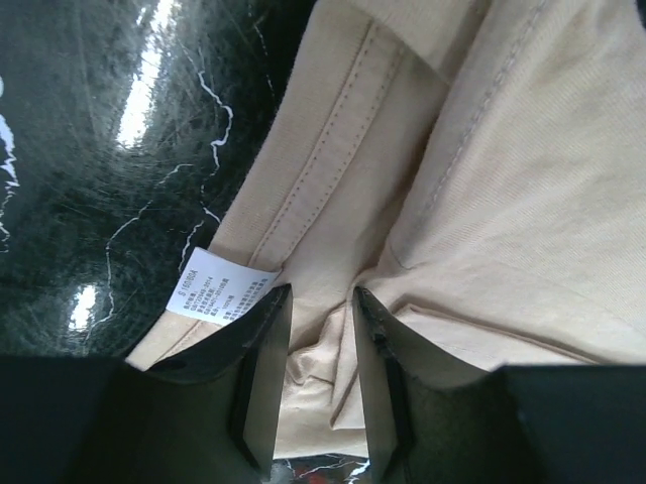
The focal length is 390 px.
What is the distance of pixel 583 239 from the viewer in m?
0.131

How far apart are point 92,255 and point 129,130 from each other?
0.050 m

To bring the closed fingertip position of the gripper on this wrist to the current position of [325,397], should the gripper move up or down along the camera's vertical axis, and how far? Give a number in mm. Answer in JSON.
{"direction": "down", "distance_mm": 52}

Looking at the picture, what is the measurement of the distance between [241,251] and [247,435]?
0.062 m

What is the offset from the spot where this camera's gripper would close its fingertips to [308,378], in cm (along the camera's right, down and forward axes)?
(-0.5, 4.0, 2.5)

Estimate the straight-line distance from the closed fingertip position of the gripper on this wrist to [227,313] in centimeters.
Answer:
3.6

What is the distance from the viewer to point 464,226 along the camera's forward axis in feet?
0.388

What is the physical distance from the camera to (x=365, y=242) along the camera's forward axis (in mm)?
135

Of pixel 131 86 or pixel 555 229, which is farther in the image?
pixel 555 229

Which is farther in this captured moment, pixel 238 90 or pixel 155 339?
pixel 155 339

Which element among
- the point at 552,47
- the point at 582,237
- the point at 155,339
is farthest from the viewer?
the point at 155,339

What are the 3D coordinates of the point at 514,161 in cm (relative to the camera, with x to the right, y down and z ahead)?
(5.2, -2.3, 10.6)

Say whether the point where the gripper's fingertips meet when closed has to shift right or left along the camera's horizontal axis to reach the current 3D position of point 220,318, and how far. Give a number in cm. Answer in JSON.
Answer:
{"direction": "left", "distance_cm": 3.8}

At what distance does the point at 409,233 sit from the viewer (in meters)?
0.119

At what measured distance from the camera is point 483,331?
0.161 meters

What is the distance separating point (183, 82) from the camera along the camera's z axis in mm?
99

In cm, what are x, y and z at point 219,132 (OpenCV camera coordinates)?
(-2.9, -3.1, 10.8)

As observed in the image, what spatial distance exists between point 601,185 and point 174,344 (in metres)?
0.163

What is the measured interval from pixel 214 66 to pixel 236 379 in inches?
2.92

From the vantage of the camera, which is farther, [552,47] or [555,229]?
[555,229]

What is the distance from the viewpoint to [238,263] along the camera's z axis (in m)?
0.137

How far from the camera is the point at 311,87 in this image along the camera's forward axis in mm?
101

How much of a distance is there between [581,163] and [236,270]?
0.368 feet

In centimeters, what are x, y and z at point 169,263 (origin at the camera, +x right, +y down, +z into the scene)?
(-5.4, 0.6, 13.6)

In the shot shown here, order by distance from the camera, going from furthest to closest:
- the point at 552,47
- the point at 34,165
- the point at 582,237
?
the point at 582,237, the point at 34,165, the point at 552,47

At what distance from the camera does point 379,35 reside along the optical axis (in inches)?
3.68

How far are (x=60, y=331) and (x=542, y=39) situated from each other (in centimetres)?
18.4
